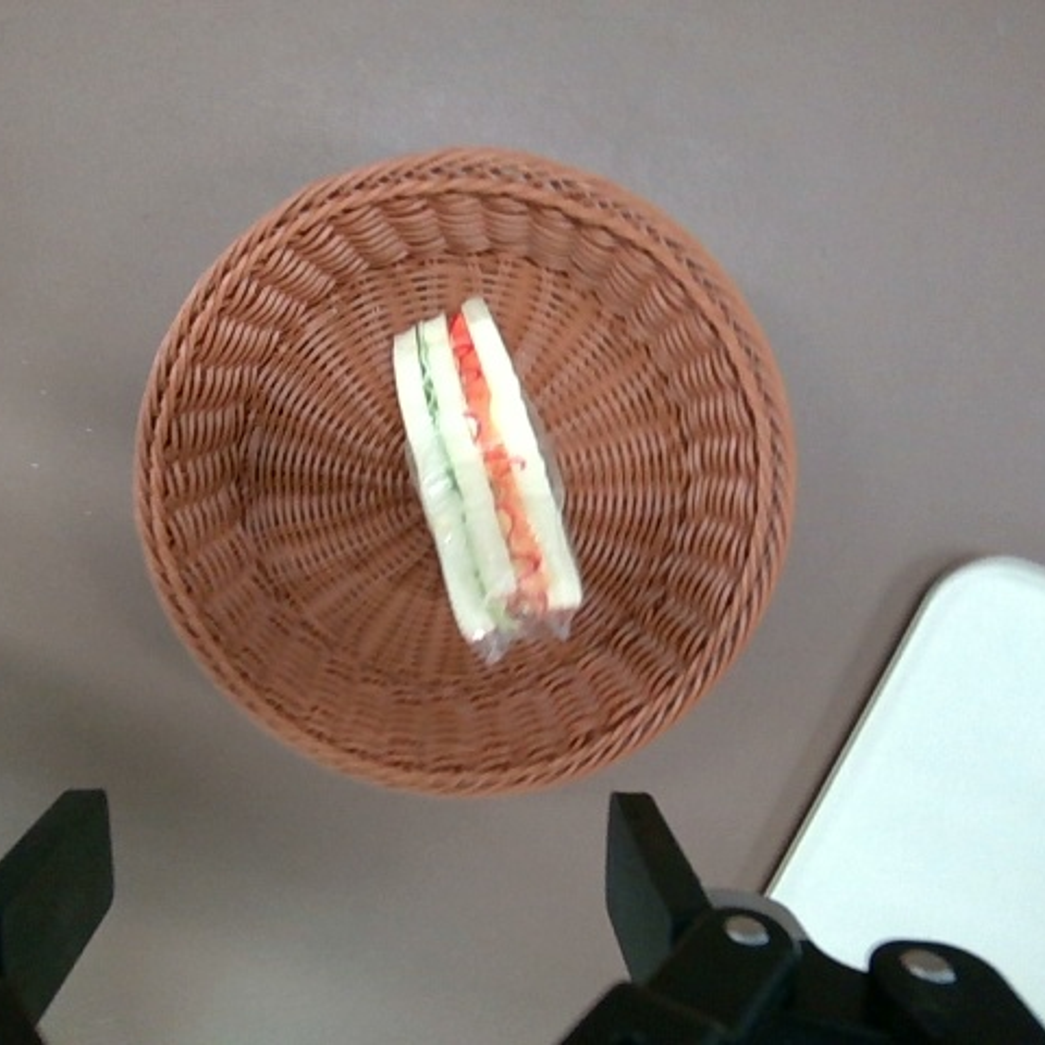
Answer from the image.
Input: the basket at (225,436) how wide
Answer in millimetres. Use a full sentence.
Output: The estimated width of the basket at (225,436) is 289 mm.
